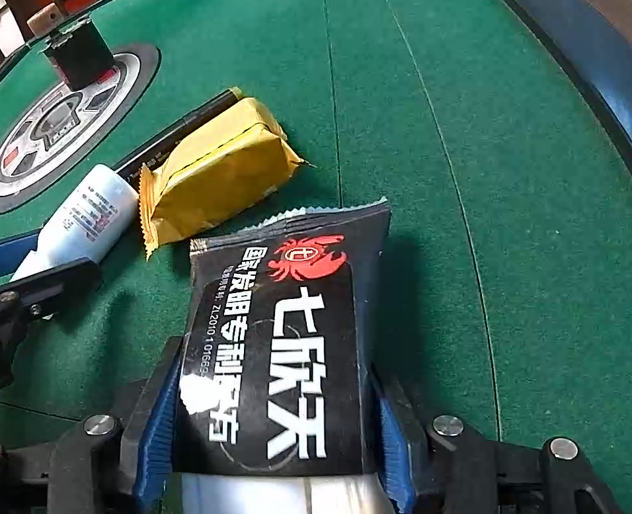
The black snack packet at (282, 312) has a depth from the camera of 0.105 m.
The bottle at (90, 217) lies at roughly 0.171 m from the camera.
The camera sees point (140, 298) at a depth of 0.172 m.
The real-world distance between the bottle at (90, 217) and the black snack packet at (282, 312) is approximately 0.122 m.
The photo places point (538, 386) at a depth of 0.112 m.
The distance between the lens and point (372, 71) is 0.217 m.
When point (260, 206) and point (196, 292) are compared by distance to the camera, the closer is point (196, 292).
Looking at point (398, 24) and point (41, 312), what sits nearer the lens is point (41, 312).
